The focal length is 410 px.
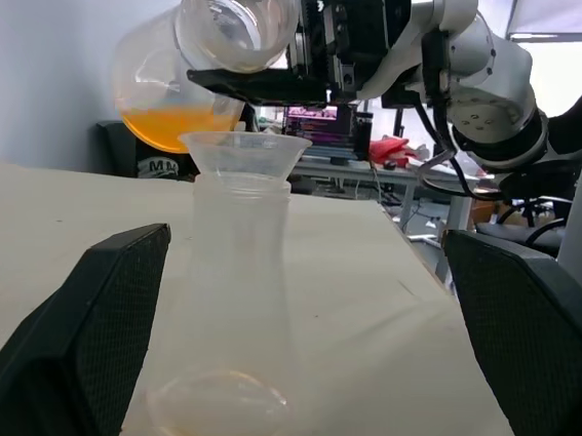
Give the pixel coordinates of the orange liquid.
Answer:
(171,125)

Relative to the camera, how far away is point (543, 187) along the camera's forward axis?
1.233 feet

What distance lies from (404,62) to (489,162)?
17.4cm

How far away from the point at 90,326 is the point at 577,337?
0.237ft

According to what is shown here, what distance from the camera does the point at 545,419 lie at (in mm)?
67

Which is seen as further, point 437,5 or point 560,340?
point 437,5

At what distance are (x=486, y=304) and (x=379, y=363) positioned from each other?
214 millimetres

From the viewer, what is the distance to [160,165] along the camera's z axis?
97.2cm

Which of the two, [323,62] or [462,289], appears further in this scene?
[323,62]

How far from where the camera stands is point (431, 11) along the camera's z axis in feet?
0.662

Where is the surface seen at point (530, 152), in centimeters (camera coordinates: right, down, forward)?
(20.3, -5.6, 34.7)

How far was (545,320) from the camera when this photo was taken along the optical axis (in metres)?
0.066

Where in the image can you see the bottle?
[232,315]

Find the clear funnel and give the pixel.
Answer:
(243, 152)

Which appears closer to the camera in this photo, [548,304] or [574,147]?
[548,304]

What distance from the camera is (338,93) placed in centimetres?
22.8

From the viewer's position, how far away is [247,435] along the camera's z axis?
7.83 inches

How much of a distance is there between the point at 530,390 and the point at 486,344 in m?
0.014

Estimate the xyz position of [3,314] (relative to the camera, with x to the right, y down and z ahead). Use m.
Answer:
(-0.204, 0.069, 0.279)

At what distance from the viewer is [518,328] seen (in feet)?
0.237
